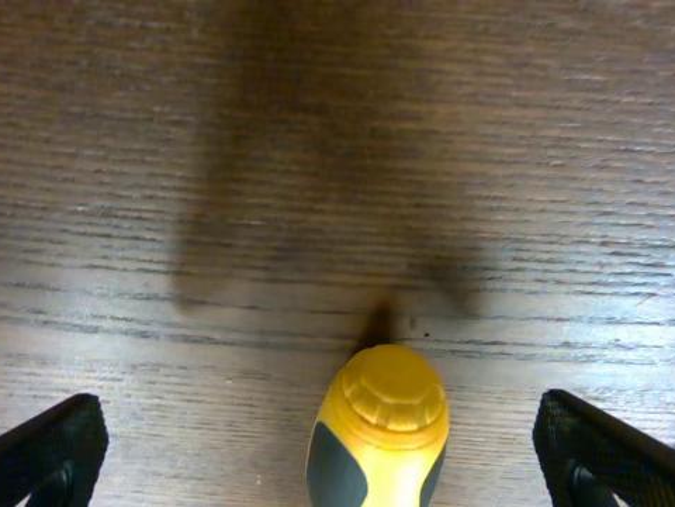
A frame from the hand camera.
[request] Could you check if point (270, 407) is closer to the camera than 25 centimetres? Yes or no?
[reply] yes
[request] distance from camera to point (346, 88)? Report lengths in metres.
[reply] Estimated at 0.087 metres.
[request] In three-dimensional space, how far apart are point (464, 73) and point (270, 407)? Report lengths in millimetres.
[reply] Roughly 95 millimetres.
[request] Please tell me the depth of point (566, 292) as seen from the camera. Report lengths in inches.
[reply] About 4.2 inches.
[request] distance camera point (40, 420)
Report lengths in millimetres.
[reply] Its depth is about 77 millimetres.
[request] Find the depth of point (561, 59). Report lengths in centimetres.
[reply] I'd say 8.4 centimetres.
